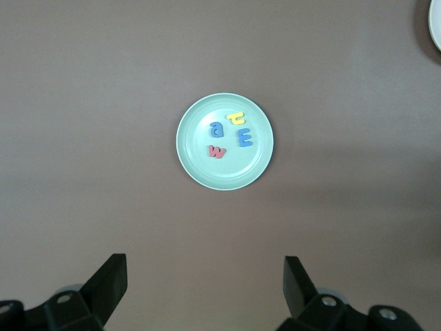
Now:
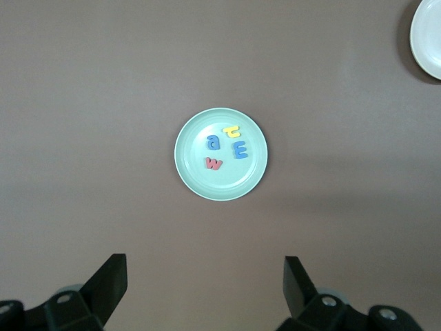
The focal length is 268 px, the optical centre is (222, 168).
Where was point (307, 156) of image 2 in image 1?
[315, 145]
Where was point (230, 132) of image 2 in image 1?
[234, 119]
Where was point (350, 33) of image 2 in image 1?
[363, 13]
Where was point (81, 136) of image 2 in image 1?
[79, 123]
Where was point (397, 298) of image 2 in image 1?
[404, 291]
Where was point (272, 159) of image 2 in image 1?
[278, 148]
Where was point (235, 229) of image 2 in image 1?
[238, 219]
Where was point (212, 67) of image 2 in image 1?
[216, 49]
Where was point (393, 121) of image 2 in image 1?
[407, 107]
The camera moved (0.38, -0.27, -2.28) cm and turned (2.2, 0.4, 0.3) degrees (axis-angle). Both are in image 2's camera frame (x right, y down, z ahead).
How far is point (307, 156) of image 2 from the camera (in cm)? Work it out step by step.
Match in image 1: (315, 145)
Lens distortion: small
Without the rotation = (315, 145) rotated by (-2.2, -0.4, -0.3) degrees = (313, 155)
Disparity in x = 313 - 307 = 6 px, too small to triangulate
Depth by eye ≈ 58.6 cm
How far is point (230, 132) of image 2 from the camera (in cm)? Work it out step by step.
Match in image 1: (234, 119)
Lens distortion: small
Without the rotation = (234, 119) rotated by (-2.2, -0.4, -0.3) degrees = (232, 130)
Disparity in x = 232 - 230 = 2 px, too small to triangulate
Depth by eye ≈ 57.7 cm
